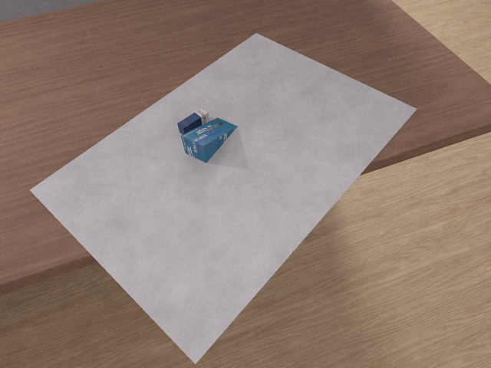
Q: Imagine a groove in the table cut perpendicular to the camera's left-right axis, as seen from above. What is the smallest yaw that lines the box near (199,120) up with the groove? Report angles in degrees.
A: ~50°
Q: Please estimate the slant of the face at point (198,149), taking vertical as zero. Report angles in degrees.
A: ~1°
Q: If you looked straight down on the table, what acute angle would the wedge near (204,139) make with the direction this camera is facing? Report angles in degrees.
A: ~34°
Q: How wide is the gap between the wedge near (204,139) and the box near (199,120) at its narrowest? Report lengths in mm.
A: ~7 mm
